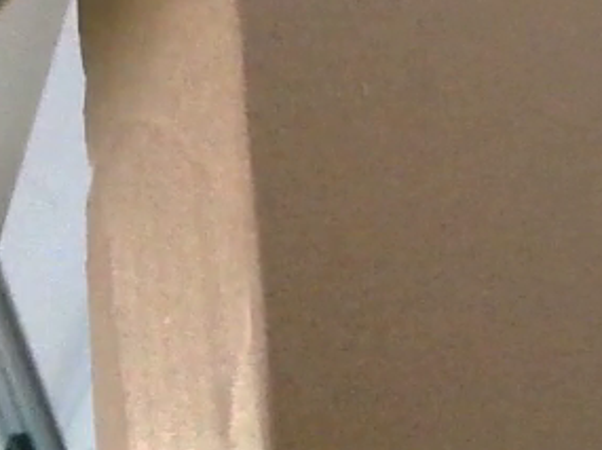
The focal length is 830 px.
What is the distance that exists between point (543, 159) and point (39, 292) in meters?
0.53

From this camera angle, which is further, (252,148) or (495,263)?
(495,263)

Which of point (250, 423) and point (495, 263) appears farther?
point (495, 263)

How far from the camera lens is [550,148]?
0.456 ft

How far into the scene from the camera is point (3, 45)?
2.191 feet

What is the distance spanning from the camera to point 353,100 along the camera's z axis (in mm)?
116

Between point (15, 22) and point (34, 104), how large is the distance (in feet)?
0.24

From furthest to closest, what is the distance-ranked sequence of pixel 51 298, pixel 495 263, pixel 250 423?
pixel 51 298, pixel 495 263, pixel 250 423

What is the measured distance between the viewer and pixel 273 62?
10.9 centimetres

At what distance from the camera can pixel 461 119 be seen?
12.8cm

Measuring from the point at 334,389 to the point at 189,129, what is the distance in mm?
40

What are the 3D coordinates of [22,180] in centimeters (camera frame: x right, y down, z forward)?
(-21.2, -3.3, 65.5)

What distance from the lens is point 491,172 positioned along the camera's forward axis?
129 millimetres

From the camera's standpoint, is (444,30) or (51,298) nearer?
(444,30)

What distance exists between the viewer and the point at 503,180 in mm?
130

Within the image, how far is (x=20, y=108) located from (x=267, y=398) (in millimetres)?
660

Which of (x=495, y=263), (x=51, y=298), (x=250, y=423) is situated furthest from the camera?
(x=51, y=298)

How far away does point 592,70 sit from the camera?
15.2 centimetres

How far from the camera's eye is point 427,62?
0.13 metres

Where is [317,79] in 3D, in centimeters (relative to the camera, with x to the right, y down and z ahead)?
(0.2, -2.0, 11.3)

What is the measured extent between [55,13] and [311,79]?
610 mm

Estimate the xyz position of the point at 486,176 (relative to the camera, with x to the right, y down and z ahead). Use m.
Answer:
(0.029, -0.008, 0.128)

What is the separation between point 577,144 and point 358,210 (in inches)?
2.10
